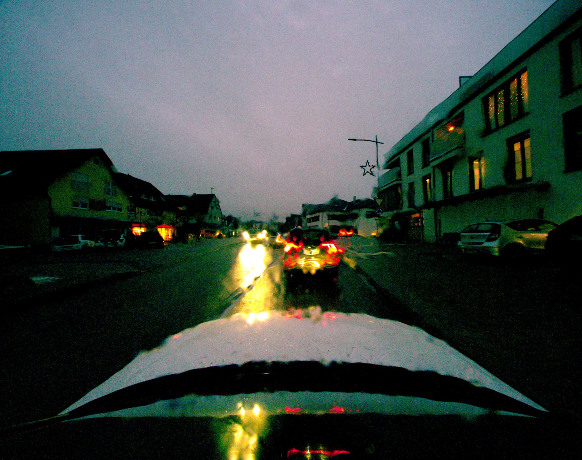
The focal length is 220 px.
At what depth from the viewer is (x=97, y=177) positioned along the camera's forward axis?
2846 centimetres

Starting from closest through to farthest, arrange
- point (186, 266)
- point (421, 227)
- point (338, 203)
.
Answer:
1. point (186, 266)
2. point (421, 227)
3. point (338, 203)

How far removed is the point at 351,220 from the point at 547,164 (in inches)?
2031

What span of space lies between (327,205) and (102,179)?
50976 mm

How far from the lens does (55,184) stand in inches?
928

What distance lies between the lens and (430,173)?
1834 centimetres

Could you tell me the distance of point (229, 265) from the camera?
932 cm

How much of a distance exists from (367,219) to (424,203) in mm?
38167

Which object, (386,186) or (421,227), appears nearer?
(421,227)

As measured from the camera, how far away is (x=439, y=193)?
673 inches

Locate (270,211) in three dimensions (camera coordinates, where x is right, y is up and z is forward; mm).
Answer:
(-2197, 1546, 19567)

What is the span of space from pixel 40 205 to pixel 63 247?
39.4 feet

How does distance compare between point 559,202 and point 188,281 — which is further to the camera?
point 559,202

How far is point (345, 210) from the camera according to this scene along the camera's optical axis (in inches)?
2475

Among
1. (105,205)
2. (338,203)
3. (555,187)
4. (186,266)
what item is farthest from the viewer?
(338,203)

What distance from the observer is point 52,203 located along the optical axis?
2324 centimetres

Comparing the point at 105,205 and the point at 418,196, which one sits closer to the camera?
the point at 418,196

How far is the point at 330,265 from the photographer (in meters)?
6.53

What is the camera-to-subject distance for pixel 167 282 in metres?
6.36

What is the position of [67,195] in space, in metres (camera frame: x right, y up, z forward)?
(-25.84, 3.73, 24.76)

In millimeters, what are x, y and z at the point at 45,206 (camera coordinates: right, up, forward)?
(-26101, 2257, 22813)

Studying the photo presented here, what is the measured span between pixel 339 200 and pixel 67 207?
61.7 metres

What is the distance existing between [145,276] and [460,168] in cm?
1886
